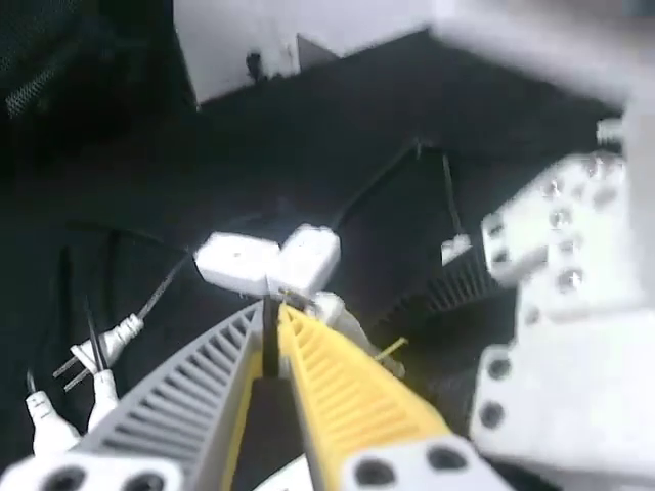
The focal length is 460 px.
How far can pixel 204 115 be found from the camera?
0.48m

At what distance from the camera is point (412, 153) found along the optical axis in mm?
385

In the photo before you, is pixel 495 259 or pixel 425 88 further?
pixel 425 88

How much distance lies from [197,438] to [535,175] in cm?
33.3

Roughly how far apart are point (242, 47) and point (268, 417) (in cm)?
101.5

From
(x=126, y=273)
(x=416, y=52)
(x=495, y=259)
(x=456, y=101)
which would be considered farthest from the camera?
(x=416, y=52)

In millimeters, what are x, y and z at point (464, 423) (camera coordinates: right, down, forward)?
(36, 45, 114)

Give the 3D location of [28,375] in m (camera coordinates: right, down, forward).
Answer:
(-0.170, 0.081, 0.276)

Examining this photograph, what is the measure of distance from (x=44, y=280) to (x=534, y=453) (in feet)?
1.11

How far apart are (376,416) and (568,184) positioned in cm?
7.6

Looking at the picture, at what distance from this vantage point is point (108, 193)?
397 mm

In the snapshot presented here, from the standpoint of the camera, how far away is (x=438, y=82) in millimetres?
462

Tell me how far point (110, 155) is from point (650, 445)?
45.9 centimetres

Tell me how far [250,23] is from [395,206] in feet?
2.75

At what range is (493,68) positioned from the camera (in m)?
0.47

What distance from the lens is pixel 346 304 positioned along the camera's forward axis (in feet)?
0.93

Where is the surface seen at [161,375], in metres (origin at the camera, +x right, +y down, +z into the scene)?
(-0.031, 0.028, 0.094)

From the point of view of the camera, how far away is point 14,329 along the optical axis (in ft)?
0.99

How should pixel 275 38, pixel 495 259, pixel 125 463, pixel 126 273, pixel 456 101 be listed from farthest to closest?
pixel 275 38, pixel 456 101, pixel 126 273, pixel 495 259, pixel 125 463

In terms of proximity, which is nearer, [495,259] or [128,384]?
[495,259]

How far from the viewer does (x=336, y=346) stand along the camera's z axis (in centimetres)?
10.1

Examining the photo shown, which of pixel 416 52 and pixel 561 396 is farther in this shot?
pixel 416 52

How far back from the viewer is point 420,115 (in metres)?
0.42
